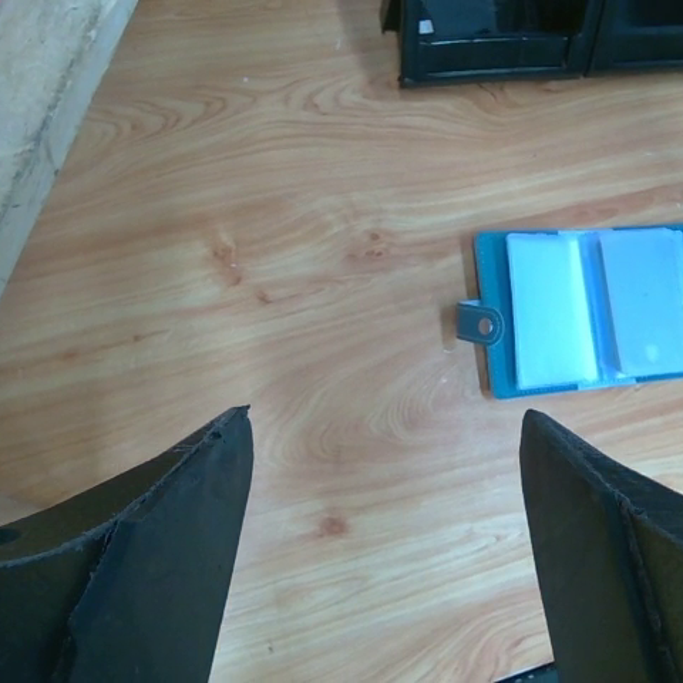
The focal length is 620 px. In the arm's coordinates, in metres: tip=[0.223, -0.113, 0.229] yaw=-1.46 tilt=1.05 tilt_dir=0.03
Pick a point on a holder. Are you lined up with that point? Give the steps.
Holder: at (557, 316)
Where the gripper would land if it went straight down: (335, 433)
Error right in the image ~ 0.134 m
Error up in the image ~ 0.073 m
Image right, in the arm's axes = (cos(yaw), sin(yaw)) = (cos(-1.46), sin(-1.46)) = (0.111, -0.994)
Image up, in the arm's axes = (-sin(yaw), cos(yaw)) = (0.994, 0.111)
Move = error right * image right + error up * image up = 0.134 * (0.111, -0.994) + 0.073 * (0.994, 0.111) = (0.087, -0.125) m
Goal = tip + move = (0.223, -0.113) + (0.087, -0.125) = (0.310, -0.238) m
Distance to move = sqrt(0.087**2 + (-0.125)**2) = 0.152 m
Lined up (within 0.02 m)? 0.152 >= 0.02, so no
